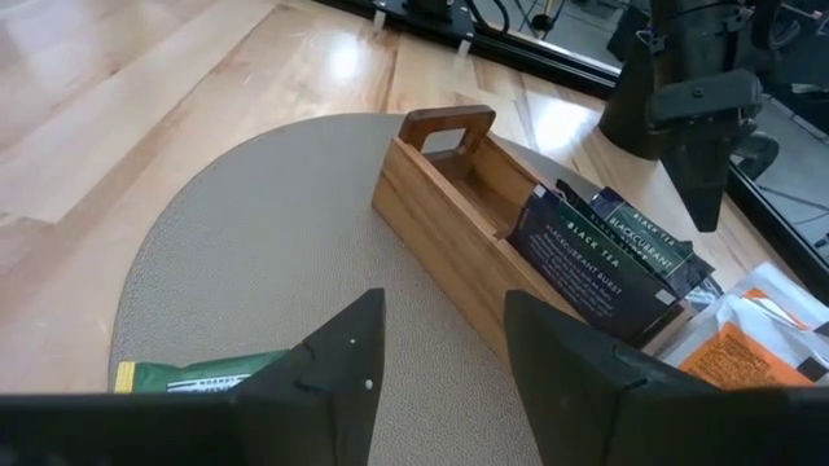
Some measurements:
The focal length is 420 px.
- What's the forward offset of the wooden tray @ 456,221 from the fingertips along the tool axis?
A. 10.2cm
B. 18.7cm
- A. 10.2cm
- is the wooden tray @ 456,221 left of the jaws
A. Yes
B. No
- B. No
